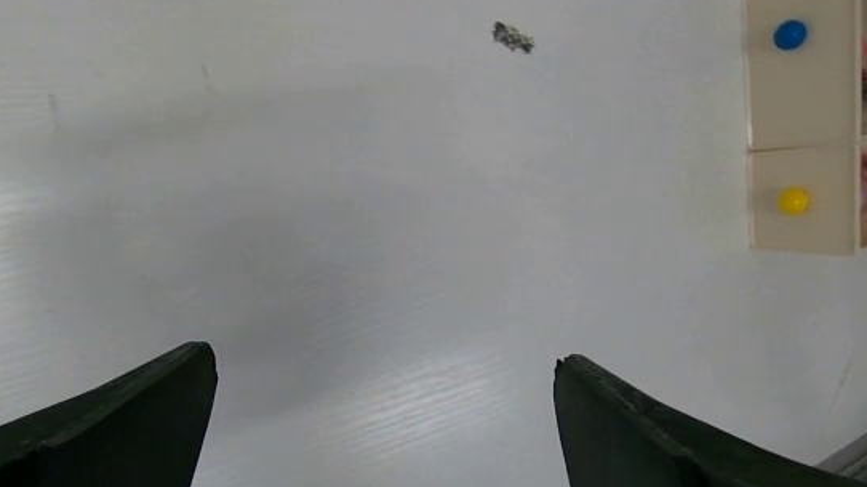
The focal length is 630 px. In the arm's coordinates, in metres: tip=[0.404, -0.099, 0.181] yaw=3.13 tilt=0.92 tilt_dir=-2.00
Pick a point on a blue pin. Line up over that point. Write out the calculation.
Blue pin: pixel (792, 34)
Going straight down, the gripper lands at: (226, 302)
Error right in the image ≈ 0.359 m
Error up in the image ≈ 0.170 m
Image right, in the arm's axes = (cos(yaw), sin(yaw)) = (cos(3.13), sin(3.13)) = (-1.000, 0.012)
Image up, in the arm's axes = (-sin(yaw), cos(yaw)) = (-0.012, -1.000)
Move = error right × image right + error up × image up = 0.359 × (-1.000, 0.012) + 0.170 × (-0.012, -1.000) = (-0.361, -0.166) m
Target = tip + move = (0.404, -0.099) + (-0.361, -0.166) = (0.043, -0.265) m
Length of the move = √((-0.361)² + (-0.166)²) = 0.397 m
Lined up already (within 0.02 m)? 0.397 ≥ 0.02, so no
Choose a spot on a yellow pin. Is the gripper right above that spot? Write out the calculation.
Yellow pin: pixel (795, 199)
Going straight down, the gripper lands at: (226, 302)
Error right in the image ≈ 0.381 m
Error up in the image ≈ 0.063 m
Image right, in the arm's axes = (cos(yaw), sin(yaw)) = (cos(3.13), sin(3.13)) = (-1.000, 0.012)
Image up, in the arm's axes = (-sin(yaw), cos(yaw)) = (-0.012, -1.000)
Move = error right × image right + error up × image up = 0.381 × (-1.000, 0.012) + 0.063 × (-0.012, -1.000) = (-0.382, -0.058) m
Target = tip + move = (0.404, -0.099) + (-0.382, -0.058) = (0.022, -0.157) m
Length of the move = √((-0.382)² + (-0.058)²) = 0.386 m
Lined up (within 0.02 m)? 0.386 ≥ 0.02, so no
